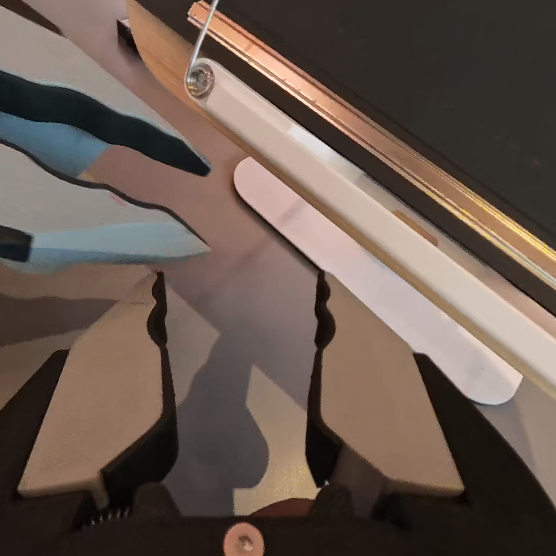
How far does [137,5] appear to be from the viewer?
160 millimetres

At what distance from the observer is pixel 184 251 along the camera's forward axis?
5.07 inches

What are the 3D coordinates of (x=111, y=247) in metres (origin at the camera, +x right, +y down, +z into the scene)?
(-0.054, -0.009, 0.107)

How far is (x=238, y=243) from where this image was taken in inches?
8.64

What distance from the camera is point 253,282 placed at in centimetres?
20.7

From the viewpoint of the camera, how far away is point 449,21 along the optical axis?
4.83 inches

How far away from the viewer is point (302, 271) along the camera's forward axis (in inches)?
8.81

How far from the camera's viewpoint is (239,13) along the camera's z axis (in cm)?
14.3

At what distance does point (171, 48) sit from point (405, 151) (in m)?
0.110

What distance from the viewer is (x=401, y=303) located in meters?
0.229

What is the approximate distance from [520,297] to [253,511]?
0.129 m

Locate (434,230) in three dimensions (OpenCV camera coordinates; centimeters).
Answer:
(5.4, -1.5, 13.2)

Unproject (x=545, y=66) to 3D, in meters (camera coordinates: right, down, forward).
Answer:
(0.077, -0.060, 0.117)

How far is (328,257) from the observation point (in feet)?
0.760

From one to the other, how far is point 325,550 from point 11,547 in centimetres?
4.7
